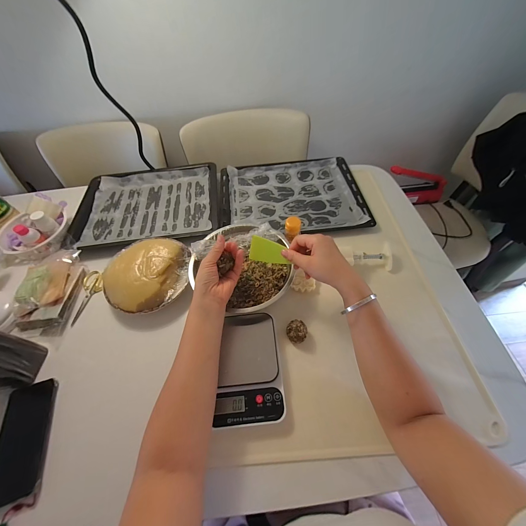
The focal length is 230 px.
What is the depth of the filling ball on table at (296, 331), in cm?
45.0
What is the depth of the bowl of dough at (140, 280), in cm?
53.1
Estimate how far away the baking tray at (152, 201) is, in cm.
68.4
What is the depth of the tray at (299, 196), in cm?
69.3
